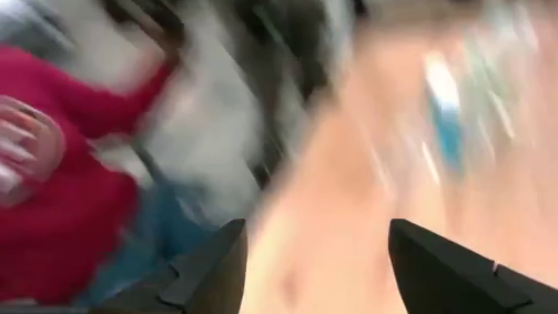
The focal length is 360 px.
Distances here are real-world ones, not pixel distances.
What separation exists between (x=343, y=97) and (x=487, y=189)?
283 millimetres

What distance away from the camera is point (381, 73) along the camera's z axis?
59.2 centimetres

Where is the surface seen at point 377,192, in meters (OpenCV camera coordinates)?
(0.116, 0.042, 0.413)

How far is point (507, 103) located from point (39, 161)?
0.605 m

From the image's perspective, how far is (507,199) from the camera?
342 millimetres

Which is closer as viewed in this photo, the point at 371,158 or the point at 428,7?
the point at 371,158

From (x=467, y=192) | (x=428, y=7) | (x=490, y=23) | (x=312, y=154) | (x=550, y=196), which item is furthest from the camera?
(x=428, y=7)

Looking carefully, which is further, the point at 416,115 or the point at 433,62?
the point at 433,62

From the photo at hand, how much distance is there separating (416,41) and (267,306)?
50.4 cm

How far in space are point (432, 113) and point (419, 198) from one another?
0.145m

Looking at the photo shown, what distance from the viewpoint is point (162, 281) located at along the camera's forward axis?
66 mm

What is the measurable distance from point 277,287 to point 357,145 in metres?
0.221

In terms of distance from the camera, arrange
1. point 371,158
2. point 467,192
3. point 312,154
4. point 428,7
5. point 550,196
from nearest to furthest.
point 550,196 → point 467,192 → point 371,158 → point 312,154 → point 428,7

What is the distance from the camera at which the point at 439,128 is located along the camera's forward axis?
389 millimetres

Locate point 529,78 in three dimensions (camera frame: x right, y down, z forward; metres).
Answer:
(0.320, -0.100, 0.450)

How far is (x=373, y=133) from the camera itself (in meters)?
0.491

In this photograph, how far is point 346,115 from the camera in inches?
21.43

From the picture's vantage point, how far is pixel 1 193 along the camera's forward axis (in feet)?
1.444

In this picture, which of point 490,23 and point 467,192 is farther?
point 490,23

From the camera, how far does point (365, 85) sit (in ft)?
1.913

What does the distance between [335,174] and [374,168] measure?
0.050 meters

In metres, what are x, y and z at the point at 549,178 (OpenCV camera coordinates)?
(0.264, 0.021, 0.340)

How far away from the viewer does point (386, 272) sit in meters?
0.337
